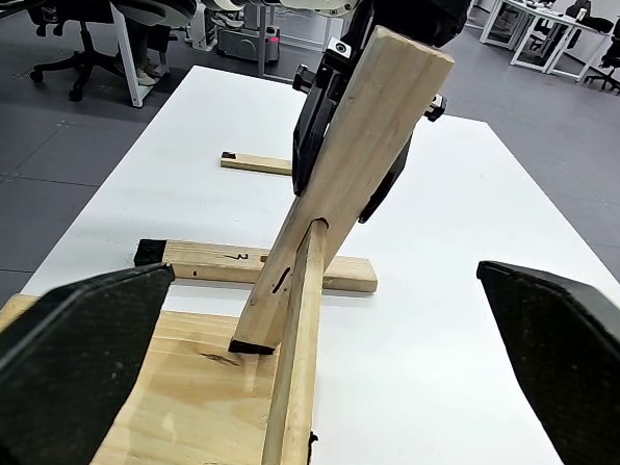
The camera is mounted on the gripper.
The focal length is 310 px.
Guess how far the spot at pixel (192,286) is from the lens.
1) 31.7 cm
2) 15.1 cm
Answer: 1
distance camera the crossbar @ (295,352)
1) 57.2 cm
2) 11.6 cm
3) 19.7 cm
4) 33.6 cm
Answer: 2
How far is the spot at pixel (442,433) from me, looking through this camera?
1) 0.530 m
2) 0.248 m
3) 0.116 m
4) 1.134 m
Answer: 2
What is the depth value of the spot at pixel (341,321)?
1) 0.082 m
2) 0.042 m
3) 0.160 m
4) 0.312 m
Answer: 4
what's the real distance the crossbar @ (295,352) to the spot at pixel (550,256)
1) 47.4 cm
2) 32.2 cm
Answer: 1
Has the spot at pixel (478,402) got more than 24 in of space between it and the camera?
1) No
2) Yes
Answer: 1
